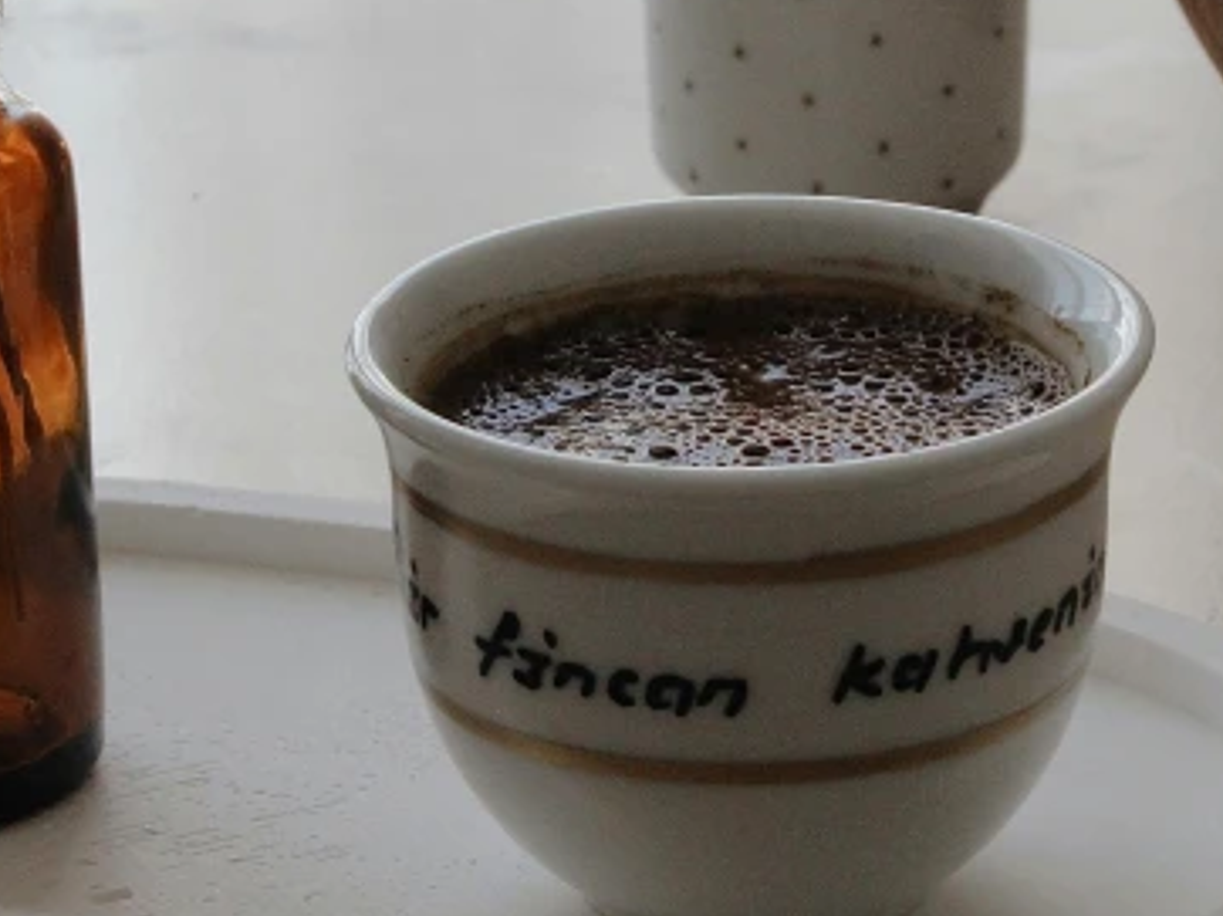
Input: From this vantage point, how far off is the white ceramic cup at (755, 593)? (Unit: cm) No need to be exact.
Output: around 47 centimeters
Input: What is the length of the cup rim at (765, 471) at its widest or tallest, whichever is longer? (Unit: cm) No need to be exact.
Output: around 7 centimeters
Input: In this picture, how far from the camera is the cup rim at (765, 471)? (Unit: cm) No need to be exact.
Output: around 47 centimeters
